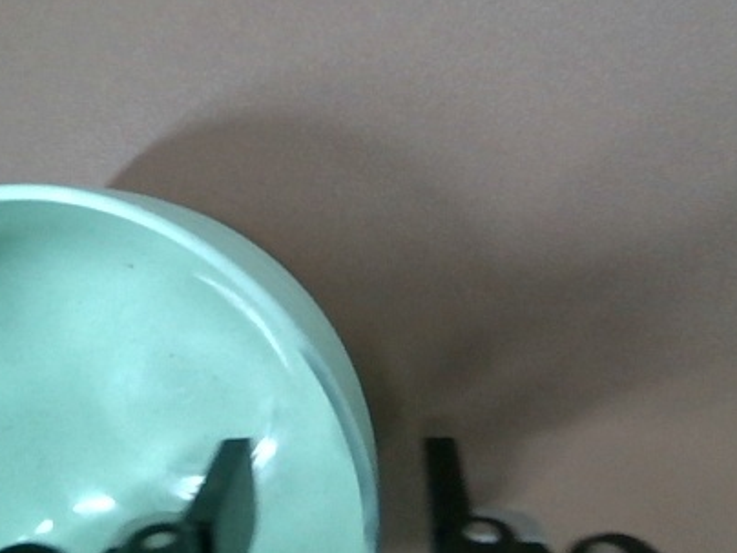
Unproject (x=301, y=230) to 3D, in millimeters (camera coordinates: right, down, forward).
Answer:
(-18, -12, 187)

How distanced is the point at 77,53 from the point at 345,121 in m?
0.07

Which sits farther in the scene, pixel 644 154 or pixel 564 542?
pixel 564 542

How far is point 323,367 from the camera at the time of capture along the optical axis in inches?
5.54

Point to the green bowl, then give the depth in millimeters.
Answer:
(35, 375), 187 millimeters

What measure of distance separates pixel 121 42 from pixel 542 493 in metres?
0.16

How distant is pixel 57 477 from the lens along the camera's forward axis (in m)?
0.19

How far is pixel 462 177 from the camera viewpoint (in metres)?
0.17

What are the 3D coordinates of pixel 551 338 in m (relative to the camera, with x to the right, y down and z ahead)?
(0.047, 0.016, 0.182)

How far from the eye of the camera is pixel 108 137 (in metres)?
0.19

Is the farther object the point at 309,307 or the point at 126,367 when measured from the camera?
the point at 126,367

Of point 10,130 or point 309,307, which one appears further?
point 10,130

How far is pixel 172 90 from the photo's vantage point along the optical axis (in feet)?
0.60

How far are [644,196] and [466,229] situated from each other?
0.04m

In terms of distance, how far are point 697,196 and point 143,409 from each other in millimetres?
153

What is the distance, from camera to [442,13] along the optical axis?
6.49 inches

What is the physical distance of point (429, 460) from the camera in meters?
0.15

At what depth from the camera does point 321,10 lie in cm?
17.0
